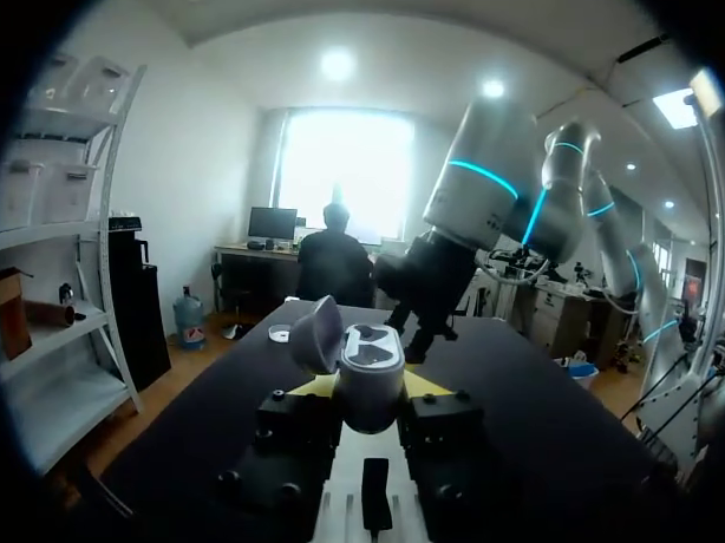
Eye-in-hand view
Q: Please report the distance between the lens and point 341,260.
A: 179.2 centimeters
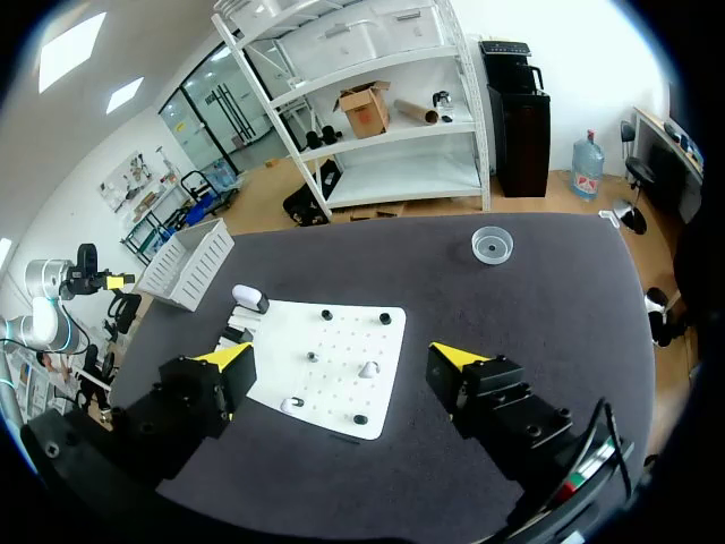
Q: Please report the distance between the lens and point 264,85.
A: 253.7 centimeters
